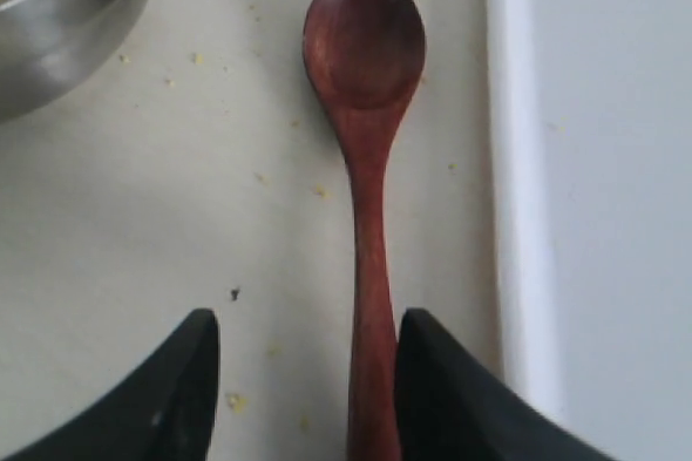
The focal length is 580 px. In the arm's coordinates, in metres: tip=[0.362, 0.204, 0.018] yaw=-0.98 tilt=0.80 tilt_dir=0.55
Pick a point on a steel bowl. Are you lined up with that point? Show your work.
Steel bowl: pixel (15, 55)
Going straight down, the gripper lands at: (302, 375)
Offset right in the picture ~ -0.067 m
Offset up in the picture ~ 0.060 m
Picture right, in the arm's axes = (cos(yaw), sin(yaw)) = (cos(-0.98), sin(-0.98)) = (0.557, -0.830)
Picture up, in the arm's axes = (-sin(yaw), cos(yaw)) = (0.830, 0.557)
Move = offset right * picture right + offset up * picture up = -0.067 * (0.557, -0.830) + 0.060 * (0.830, 0.557) = (0.012, 0.089) m
Goal = tip + move = (0.362, 0.204) + (0.012, 0.089) = (0.374, 0.293) m
Distance to move = sqrt(0.012**2 + 0.089**2) = 0.090 m
Lined up (within 0.02 m)? 0.090 >= 0.02, so no
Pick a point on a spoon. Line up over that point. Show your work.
Spoon: pixel (365, 38)
Going straight down, the gripper lands at: (302, 375)
Offset right in the picture ~ 0.018 m
Offset up in the picture ~ 0.106 m
Picture right, in the arm's axes = (cos(yaw), sin(yaw)) = (cos(-0.98), sin(-0.98)) = (0.557, -0.830)
Picture up, in the arm's axes = (-sin(yaw), cos(yaw)) = (0.830, 0.557)
Move = offset right * picture right + offset up * picture up = 0.018 * (0.557, -0.830) + 0.106 * (0.830, 0.557) = (0.098, 0.044) m
Goal = tip + move = (0.362, 0.204) + (0.098, 0.044) = (0.460, 0.248) m
Distance to move = sqrt(0.098**2 + 0.044**2) = 0.107 m
Lined up to begin with (within 0.02 m)? 0.107 >= 0.02, so no
